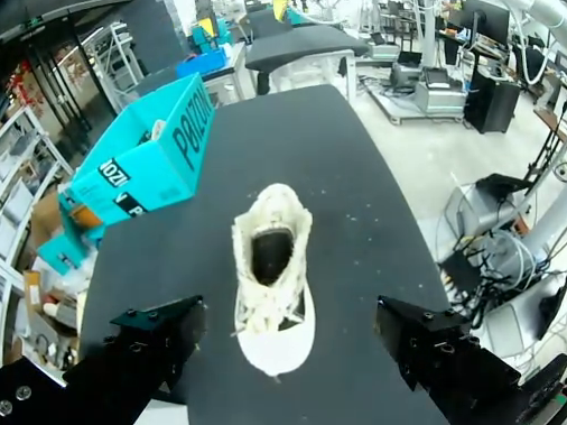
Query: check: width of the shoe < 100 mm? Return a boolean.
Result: True
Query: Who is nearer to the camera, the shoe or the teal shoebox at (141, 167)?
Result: The shoe.
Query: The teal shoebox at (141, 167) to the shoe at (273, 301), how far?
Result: Around 350 mm.
